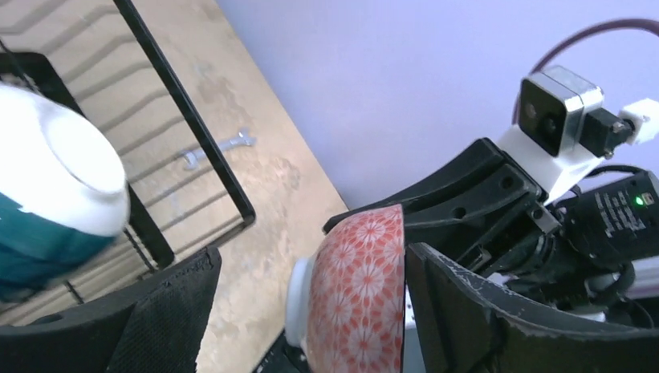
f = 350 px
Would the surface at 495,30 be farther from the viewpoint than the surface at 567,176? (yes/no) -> yes
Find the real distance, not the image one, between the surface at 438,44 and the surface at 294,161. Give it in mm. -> 354
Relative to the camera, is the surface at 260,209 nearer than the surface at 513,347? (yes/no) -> no
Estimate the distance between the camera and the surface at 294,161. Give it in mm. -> 730
